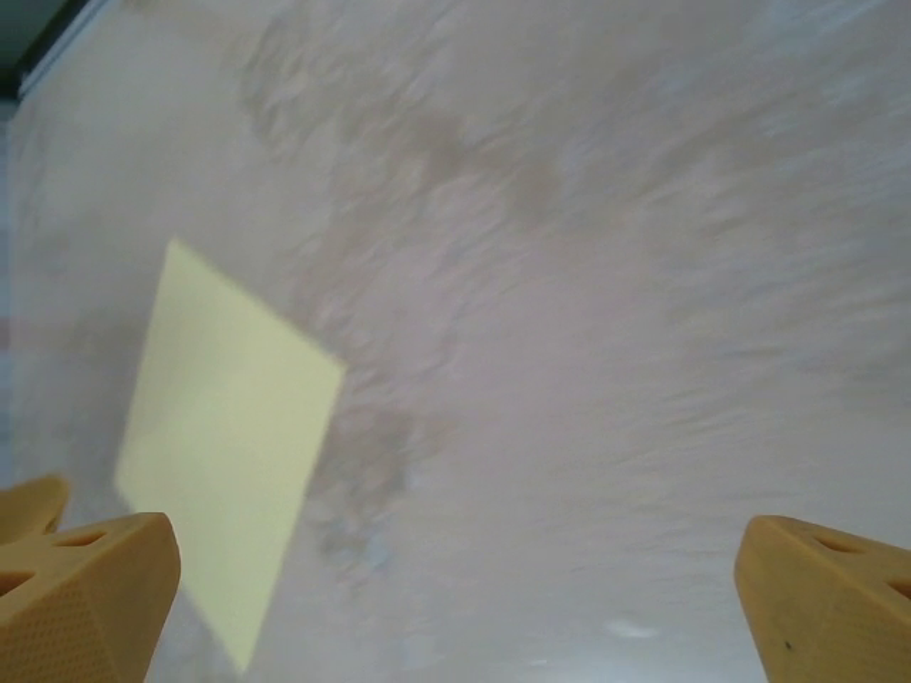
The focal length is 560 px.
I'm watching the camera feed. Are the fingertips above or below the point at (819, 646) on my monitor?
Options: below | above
above
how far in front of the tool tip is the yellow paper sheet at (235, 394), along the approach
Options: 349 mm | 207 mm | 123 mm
207 mm
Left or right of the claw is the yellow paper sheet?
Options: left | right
left
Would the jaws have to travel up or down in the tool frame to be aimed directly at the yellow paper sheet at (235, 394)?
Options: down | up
down
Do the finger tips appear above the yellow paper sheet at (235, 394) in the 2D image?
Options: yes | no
no
